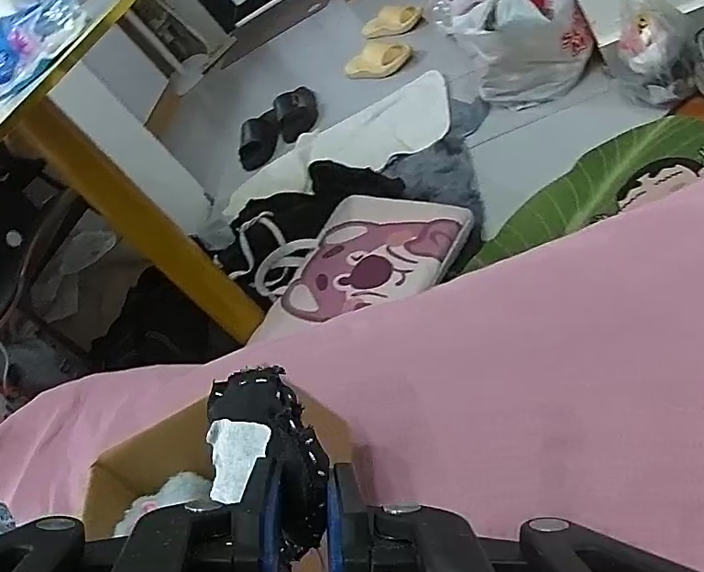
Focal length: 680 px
Q: What distance is the surface at (36, 322) from the camera at, in centimetres? Number only.
A: 119.8
Q: Based on this photo, what's the distance between the surface at (332, 170) and the surface at (631, 137), in centimetres? Number only.
A: 57.3
Q: Please report the distance between the lens and the surface at (406, 387). (Unit: centimetres) Number only.
A: 40.9
Q: What's the z-distance of the surface at (456, 21) from the camera, in centimetres? Number only.
A: 123.7
Q: Depth to the surface at (166, 92), please. (Unit: centimetres) Number only.
A: 270.8
Q: Camera-to-surface at (332, 170) range, in centimetres? Number only.
A: 133.0
Q: Please tell me whether the surface at (631, 137) or the surface at (500, 453) is farther from the camera.
A: surface at (631, 137)
